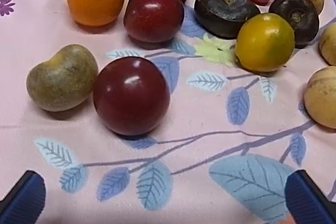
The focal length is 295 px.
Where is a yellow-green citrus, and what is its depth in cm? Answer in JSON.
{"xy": [265, 43], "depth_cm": 17.3}
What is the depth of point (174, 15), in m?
0.18
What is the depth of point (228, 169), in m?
0.14
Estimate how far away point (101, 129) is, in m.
0.15
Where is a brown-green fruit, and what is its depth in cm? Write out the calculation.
Location: (62, 77)
Edge pixels: (49, 59), (80, 104)
Size in the image = √((80 - 49)² + (104 - 59)²) = 55 px
True size ≈ 2.8 cm
Depth = focal length × true size / size in the image = 295 × 2.8 / 55 = 15.0 cm
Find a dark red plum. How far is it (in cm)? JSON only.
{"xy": [131, 95], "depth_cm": 13.5}
